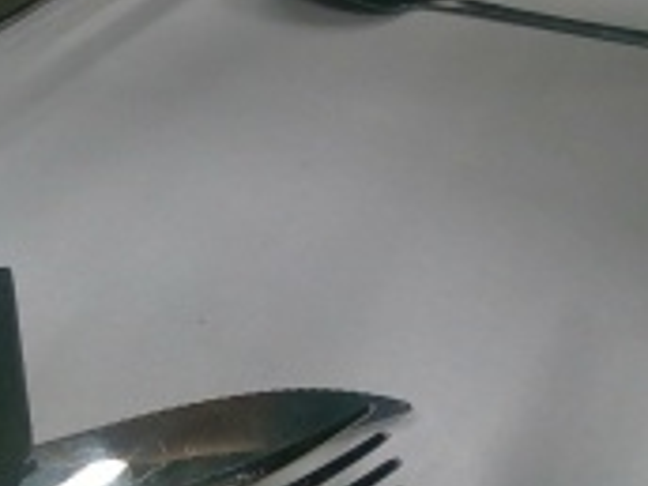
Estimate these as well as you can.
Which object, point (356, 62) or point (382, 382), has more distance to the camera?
point (356, 62)
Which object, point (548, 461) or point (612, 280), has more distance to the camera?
point (612, 280)
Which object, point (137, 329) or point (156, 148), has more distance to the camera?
point (156, 148)
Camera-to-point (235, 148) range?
7.9 inches
